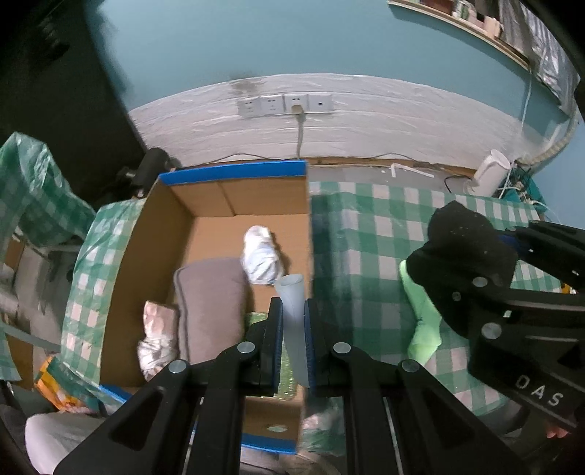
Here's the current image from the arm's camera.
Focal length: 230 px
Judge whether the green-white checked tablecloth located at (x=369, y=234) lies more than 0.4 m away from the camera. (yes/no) No
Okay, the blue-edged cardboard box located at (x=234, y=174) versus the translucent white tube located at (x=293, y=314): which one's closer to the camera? The translucent white tube
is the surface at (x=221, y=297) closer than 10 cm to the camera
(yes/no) No
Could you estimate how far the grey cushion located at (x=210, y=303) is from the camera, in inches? 10.2 in
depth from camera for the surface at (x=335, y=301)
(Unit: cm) 28.3 cm
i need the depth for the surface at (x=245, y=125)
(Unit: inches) 31.1 in
